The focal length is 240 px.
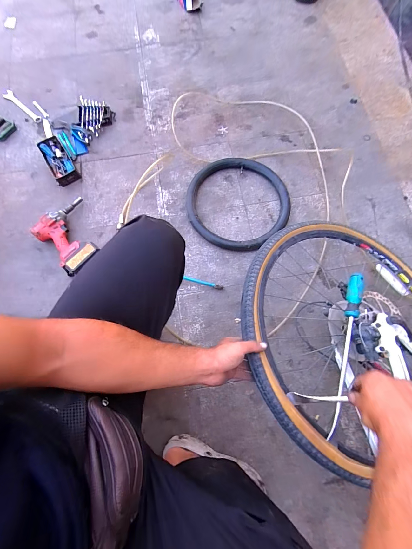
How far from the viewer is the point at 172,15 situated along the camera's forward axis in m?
1.211

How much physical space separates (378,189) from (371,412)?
932mm

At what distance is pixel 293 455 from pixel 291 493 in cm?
9.5

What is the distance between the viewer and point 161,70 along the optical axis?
1.125 m

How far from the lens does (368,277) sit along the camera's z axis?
32.70 inches

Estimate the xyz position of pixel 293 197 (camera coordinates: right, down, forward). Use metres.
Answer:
(0.335, -0.291, 0.925)

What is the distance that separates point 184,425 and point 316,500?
41.1 cm

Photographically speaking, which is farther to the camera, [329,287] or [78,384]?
[329,287]

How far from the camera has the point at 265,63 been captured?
116.0cm

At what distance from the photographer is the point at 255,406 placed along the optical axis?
0.710 metres

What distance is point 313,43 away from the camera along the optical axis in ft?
3.759

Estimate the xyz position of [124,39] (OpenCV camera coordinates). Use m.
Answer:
(-0.390, -1.123, 1.165)

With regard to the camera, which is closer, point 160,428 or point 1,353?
point 1,353

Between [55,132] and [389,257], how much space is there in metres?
1.304

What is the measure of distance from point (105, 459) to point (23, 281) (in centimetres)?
76.9

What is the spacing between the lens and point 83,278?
0.431m

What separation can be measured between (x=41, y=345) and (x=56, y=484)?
0.529ft

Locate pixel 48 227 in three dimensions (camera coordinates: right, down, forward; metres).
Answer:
(-0.541, -0.159, 0.816)

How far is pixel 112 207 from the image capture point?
900mm

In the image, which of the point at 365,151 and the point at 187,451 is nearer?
the point at 187,451

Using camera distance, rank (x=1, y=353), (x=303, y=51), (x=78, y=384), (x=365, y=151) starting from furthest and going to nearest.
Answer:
(x=303, y=51) > (x=365, y=151) > (x=78, y=384) > (x=1, y=353)

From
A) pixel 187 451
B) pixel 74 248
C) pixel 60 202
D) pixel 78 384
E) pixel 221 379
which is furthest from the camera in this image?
pixel 60 202

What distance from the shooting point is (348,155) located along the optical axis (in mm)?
952
